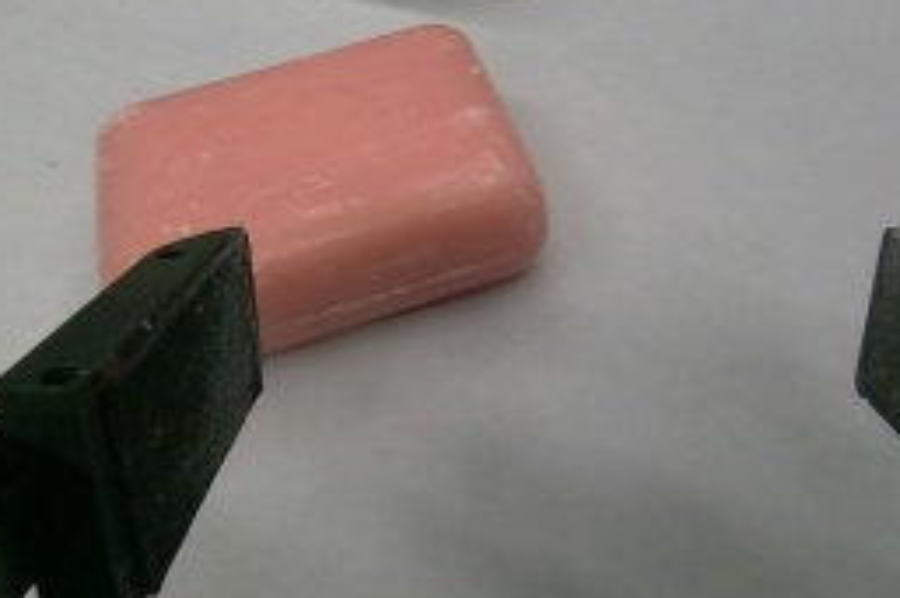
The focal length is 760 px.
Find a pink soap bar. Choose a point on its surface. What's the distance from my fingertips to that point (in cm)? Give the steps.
Where the fingertips would meet: pixel (556, 285), depth ~ 11.2 cm
Pink soap bar: pixel (351, 152), depth ~ 13.5 cm
Ahead = object depth - fingertip depth = 13.5 - 11.2 = 2.3 cm
Right of the fingertips ~ -3.4 cm
Down from the fingertips ~ -2.2 cm
Straight-line distance = sqrt(ahead**2 + right**2 + down**2) = sqrt(2.3**2 + (-3.4)**2 + (-2.2)**2) = 4.7 cm
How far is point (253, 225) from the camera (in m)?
0.127
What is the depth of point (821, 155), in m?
0.165
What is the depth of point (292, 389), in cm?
14.1
